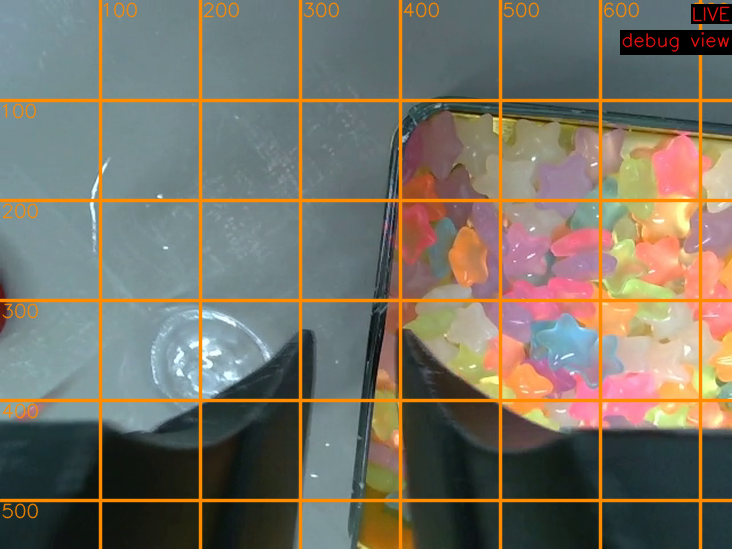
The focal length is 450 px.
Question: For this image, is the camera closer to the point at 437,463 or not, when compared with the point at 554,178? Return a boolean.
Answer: True

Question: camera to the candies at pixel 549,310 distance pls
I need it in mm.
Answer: I'd estimate 170 mm.

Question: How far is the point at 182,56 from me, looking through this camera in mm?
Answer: Maybe 161 mm.

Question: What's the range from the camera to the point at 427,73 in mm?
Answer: Looks like 158 mm.

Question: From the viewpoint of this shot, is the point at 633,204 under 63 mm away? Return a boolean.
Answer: False

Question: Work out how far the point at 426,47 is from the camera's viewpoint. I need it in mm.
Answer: Estimated at 155 mm.

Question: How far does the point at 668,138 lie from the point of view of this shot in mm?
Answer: Maybe 149 mm.

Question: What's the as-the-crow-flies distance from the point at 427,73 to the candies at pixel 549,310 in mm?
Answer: Best guess: 98 mm.

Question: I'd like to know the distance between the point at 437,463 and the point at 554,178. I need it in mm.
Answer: About 115 mm apart.

